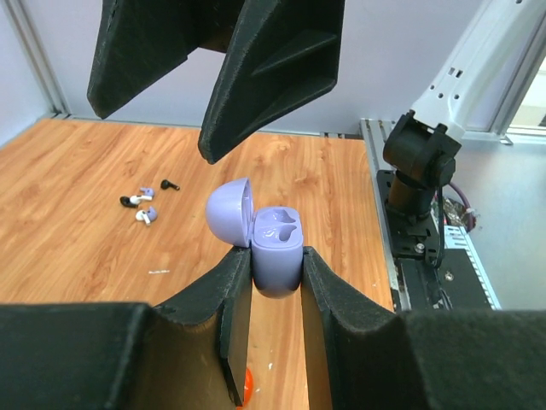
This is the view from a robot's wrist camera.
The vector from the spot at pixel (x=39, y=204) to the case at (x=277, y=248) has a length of fifty-five centimetres.
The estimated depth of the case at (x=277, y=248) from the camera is twelve centimetres.
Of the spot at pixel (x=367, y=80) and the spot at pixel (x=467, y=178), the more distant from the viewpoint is the spot at pixel (x=367, y=80).
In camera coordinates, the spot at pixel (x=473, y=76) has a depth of thirty-eight centimetres.
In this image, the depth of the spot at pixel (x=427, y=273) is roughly forty-three centimetres.
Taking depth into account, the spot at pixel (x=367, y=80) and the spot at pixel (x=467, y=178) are twenty-nine centimetres apart.
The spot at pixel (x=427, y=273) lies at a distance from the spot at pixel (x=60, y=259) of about forty-eight centimetres.
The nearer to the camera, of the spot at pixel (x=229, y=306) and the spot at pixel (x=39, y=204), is the spot at pixel (x=229, y=306).
